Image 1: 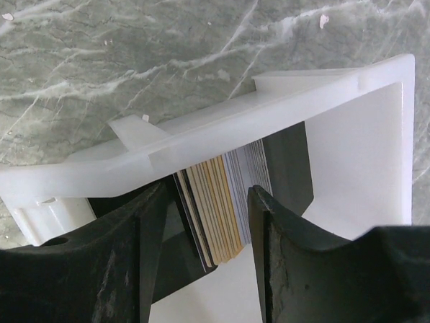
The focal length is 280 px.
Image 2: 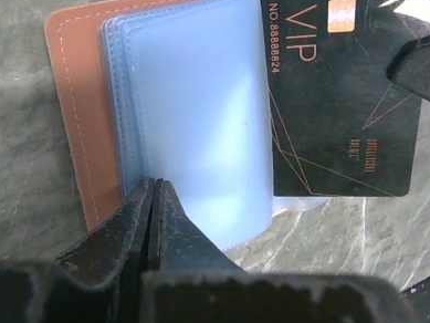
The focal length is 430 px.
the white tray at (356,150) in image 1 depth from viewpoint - 0.17 metres
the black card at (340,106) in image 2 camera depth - 0.16 metres
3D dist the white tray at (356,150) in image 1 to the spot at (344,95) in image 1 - 0.07 metres
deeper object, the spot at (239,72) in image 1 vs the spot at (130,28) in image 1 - the spot at (239,72) in image 1
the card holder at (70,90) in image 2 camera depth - 0.13 metres
